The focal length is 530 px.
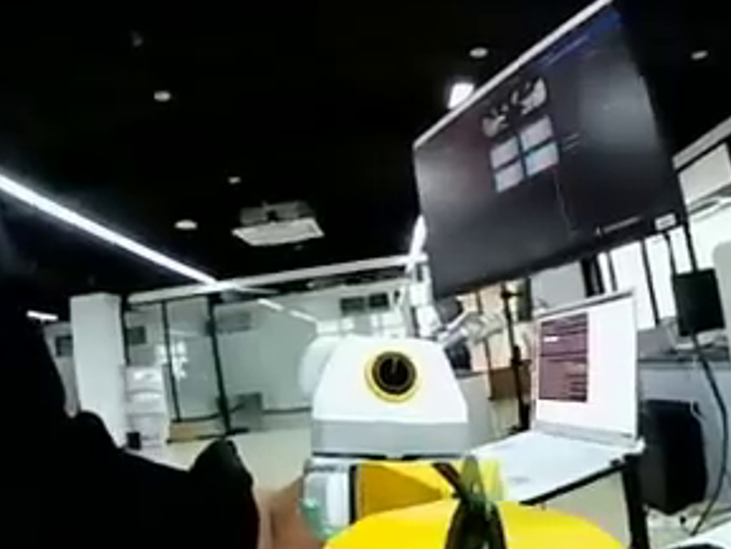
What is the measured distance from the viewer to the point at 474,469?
12.3cm

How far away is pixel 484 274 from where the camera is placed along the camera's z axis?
0.950m

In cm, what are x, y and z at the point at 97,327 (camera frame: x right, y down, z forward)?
(-304.7, 60.6, 547.7)

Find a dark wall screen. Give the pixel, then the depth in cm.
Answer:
(545,145), 77.7 cm

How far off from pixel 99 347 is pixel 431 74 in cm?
460.4

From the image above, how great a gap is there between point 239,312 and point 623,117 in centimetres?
532.5

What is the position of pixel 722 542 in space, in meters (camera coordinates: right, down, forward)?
(0.425, 0.349, 0.499)

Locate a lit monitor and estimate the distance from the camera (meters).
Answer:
(588, 363), 0.835 meters

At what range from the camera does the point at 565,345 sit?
0.923 metres

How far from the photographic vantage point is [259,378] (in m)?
5.504

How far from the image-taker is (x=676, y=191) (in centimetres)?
57.1

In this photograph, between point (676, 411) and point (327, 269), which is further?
point (327, 269)

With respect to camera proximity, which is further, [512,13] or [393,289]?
[393,289]

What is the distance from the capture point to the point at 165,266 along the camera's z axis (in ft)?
17.547

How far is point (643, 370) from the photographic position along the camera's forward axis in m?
2.689

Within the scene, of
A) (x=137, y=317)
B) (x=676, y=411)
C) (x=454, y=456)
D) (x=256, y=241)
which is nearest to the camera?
(x=454, y=456)

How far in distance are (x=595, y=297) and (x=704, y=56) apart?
312.5cm

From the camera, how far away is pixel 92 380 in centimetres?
530.3

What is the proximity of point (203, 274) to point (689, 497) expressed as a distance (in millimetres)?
4738
